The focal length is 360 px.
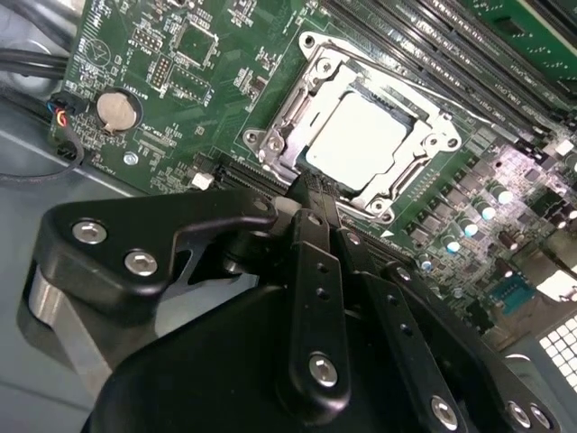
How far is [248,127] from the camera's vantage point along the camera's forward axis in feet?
0.627

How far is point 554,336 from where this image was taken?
8.36 inches

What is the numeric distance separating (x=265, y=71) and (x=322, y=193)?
0.073 metres

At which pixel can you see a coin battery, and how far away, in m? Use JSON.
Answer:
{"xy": [118, 110], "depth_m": 0.181}

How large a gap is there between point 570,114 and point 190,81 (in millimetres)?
188

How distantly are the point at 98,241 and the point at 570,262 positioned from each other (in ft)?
0.798

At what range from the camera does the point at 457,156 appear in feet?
0.649

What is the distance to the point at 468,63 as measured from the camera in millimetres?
171

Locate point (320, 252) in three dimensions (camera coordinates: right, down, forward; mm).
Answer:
(9, 10, 99)

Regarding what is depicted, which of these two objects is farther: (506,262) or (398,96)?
(506,262)

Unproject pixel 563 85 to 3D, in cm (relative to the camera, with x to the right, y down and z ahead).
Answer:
(13.3, -6.2, 17.0)

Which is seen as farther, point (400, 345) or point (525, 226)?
point (525, 226)

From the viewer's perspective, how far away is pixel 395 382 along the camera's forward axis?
7.0cm

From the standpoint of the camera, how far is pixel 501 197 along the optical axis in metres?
0.201

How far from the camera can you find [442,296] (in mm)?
251

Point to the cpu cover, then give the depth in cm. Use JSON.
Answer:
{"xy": [432, 135], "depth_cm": 18.5}

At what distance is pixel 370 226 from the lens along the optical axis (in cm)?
22.2

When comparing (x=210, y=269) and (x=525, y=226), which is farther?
(x=525, y=226)

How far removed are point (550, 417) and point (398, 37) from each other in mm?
155
